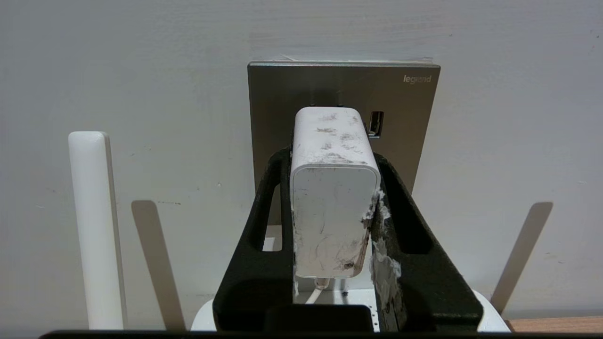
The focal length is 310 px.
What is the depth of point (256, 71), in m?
0.13
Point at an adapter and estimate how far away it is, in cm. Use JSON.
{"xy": [335, 211], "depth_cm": 9.1}
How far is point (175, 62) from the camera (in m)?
0.13
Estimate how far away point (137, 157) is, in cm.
15.7
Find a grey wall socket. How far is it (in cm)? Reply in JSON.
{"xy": [409, 108], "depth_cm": 13.5}
